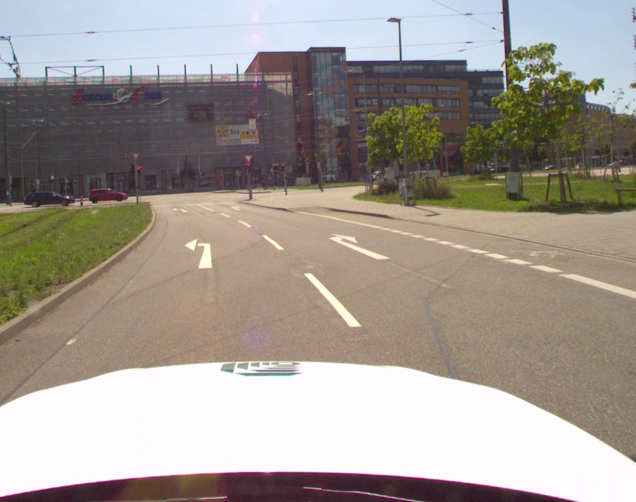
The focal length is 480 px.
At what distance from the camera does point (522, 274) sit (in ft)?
25.7

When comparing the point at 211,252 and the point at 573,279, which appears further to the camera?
the point at 211,252

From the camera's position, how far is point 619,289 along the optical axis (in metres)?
6.84

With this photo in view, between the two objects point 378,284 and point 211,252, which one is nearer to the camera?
point 378,284

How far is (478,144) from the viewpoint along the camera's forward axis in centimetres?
5534

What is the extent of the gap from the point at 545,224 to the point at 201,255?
29.9ft

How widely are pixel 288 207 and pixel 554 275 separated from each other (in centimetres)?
2092

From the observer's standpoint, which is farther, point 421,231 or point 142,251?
point 421,231

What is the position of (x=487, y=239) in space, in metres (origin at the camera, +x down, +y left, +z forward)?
(-0.35, -3.86, 12.12)

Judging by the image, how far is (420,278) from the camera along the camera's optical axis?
24.8 ft

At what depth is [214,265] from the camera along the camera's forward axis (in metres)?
8.96

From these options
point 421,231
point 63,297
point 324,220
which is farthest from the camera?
point 324,220

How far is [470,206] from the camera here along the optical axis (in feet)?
65.2

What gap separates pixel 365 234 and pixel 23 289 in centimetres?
937

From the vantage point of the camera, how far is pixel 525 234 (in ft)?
40.6

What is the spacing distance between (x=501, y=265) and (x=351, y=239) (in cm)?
465

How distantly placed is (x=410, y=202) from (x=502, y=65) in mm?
7461

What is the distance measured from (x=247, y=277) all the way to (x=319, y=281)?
123 cm

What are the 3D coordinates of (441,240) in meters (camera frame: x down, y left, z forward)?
(-0.30, -2.76, 11.87)

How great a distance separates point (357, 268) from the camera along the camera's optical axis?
8.58 m

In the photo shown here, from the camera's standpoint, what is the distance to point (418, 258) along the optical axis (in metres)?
9.49

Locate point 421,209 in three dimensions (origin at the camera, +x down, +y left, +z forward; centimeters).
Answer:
(-183, -416, 2108)

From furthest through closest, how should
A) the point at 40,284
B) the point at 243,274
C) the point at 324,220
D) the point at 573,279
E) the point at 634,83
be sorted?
1. the point at 634,83
2. the point at 324,220
3. the point at 243,274
4. the point at 573,279
5. the point at 40,284
